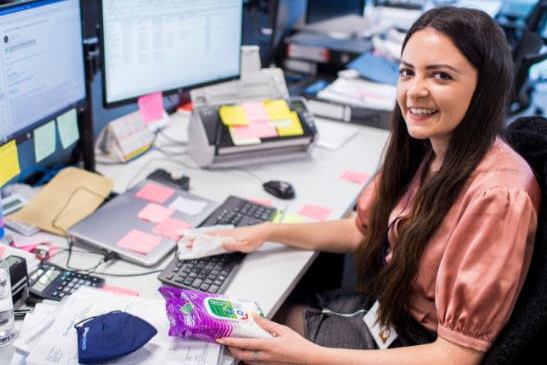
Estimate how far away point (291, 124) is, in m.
1.859
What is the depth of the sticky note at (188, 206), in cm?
154.4
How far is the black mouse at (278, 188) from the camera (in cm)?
166.4
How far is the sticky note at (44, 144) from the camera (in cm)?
146.1
